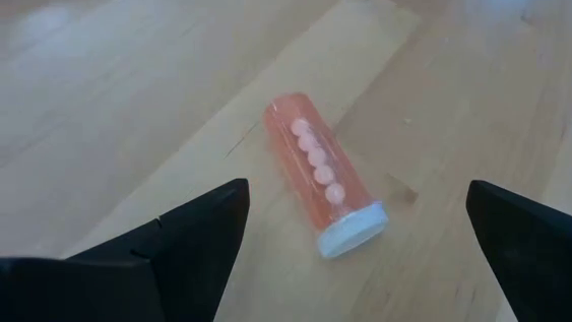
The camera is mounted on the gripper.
the pink bottle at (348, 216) depth (from camera) (inches) = 4.8
Tool tip up/down in camera frame to the pink bottle = down
left/right shift for the pink bottle (inches; use signs: + is right) = -0.1
